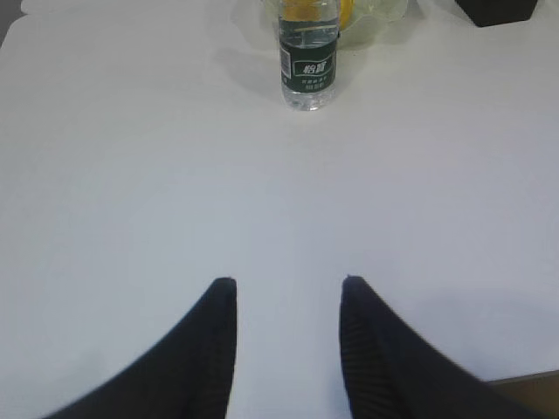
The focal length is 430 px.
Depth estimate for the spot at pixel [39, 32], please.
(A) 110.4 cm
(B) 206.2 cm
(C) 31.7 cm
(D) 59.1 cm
(D) 59.1 cm
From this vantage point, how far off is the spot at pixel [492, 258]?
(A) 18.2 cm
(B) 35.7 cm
(B) 35.7 cm
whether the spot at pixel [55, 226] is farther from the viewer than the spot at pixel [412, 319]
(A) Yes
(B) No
(A) Yes
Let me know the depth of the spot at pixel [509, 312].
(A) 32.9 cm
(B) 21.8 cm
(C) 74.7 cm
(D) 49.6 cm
(A) 32.9 cm
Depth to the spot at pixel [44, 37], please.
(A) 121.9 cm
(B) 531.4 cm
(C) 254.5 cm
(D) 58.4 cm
(D) 58.4 cm
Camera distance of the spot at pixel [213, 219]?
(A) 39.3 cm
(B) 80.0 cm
(A) 39.3 cm
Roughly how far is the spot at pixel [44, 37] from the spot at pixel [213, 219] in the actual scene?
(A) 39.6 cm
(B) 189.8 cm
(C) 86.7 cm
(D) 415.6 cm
(A) 39.6 cm
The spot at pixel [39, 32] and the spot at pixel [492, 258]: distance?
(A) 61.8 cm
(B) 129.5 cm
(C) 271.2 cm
(A) 61.8 cm
